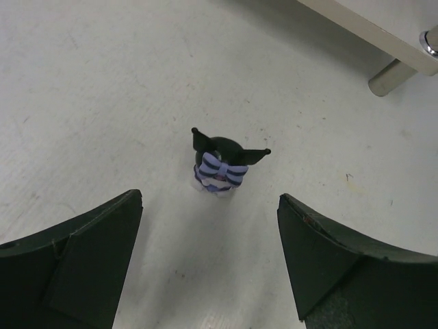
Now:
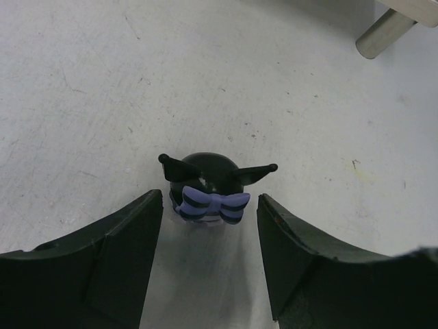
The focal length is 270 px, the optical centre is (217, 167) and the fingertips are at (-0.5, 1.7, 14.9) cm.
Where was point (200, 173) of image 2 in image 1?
[217, 147]
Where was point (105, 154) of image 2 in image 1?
[153, 132]
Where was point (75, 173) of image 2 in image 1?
[131, 141]
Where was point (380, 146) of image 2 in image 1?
[374, 167]
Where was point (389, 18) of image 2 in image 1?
[395, 66]
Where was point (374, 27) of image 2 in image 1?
[383, 71]
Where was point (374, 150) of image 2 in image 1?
[368, 169]
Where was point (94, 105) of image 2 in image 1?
[152, 98]
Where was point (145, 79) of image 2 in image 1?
[191, 85]
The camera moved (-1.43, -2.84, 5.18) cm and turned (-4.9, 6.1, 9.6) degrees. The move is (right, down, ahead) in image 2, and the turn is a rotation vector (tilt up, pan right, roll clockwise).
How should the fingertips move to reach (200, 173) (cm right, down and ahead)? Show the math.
Match in image 1: (217, 147)
Lens distortion: small
Corrected for the turn = (217, 147) rotated by (4.9, -6.1, -9.6) degrees = (183, 126)
Shift in y = 126 - 173 = -47 px
Pixels from centre = 126 - 167 = -41 px
Depth = (focal length · move down - pixels from centre · move ahead) / shift = (270 · (-2.84) - (-41) · 5.18) / (-47) = (-766.8 - (-212.38)) / (-47) = -554.42 / (-47) = 11.8 cm
Right of the camera = (x - centre x) · depth / focal length = (200 - 217) · 11.8 / 270 = -0.7 cm
Down from the camera = (y - centre y) · depth / focal length = (173 - 167) · 11.8 / 270 = 0.3 cm
From the fingertips = (right, down, depth) - fingertips = (-0.7, 0.3, 11.8) - (-0.5, 1.7, 14.9) = (-0.2, -1.4, -3.1) cm
Between the fingers? no
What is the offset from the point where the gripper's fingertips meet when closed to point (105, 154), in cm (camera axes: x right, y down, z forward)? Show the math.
Match in image 1: (153, 132)
Lens distortion: small
Corrected for the turn = (153, 132) rotated by (4.9, -6.1, -9.6) degrees = (114, 121)
Shift in y = 121 - 154 = -33 px
Pixels from centre = 121 - 167 = -46 px
Depth = (focal length · move down - pixels from centre · move ahead) / shift = (270 · (-2.84) - (-46) · 5.18) / (-33) = (-766.8 - (-238.28)) / (-33) = -528.52 / (-33) = 16.0 cm
Right of the camera = (x - centre x) · depth / focal length = (105 - 217) · 16.0 / 270 = -6.6 cm
Down from the camera = (y - centre y) · depth / focal length = (154 - 167) · 16.0 / 270 = -0.8 cm
From the fingertips = (right, down, depth) - fingertips = (-6.6, -0.8, 16.0) - (-0.5, 1.7, 14.9) = (-6.1, -2.5, 1.1) cm
Between the fingers? no
